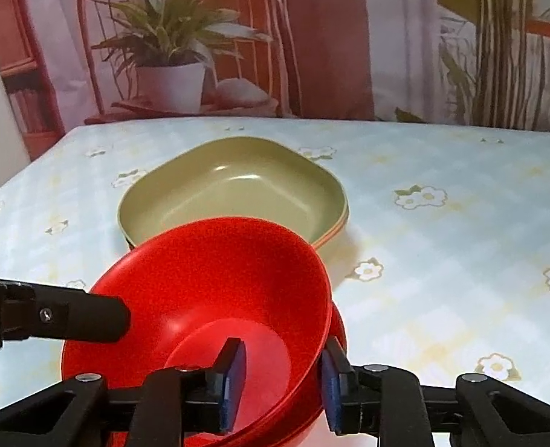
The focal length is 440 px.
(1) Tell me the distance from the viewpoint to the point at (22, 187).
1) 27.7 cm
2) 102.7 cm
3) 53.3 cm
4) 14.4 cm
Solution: 3)
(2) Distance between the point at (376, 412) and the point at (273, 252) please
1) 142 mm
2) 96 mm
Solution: 2)
